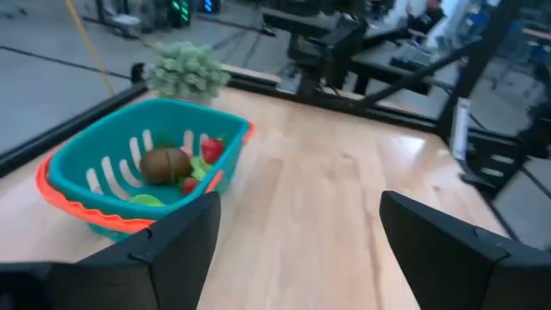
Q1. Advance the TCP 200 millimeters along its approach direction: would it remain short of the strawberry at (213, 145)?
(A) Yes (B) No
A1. (A)

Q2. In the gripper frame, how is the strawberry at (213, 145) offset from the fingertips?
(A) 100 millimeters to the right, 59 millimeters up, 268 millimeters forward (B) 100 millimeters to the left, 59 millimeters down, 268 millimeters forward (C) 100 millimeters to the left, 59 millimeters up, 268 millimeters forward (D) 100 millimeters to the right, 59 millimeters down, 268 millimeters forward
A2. (B)

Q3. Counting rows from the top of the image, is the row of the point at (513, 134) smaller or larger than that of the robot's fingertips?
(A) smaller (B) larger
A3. (A)

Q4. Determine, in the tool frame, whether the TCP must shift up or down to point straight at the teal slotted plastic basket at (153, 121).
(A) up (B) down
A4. (B)

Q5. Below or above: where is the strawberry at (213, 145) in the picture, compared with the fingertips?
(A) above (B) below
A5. (A)

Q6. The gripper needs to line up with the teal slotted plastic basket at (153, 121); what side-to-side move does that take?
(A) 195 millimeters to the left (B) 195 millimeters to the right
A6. (A)

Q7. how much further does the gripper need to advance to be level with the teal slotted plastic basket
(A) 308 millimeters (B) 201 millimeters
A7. (A)

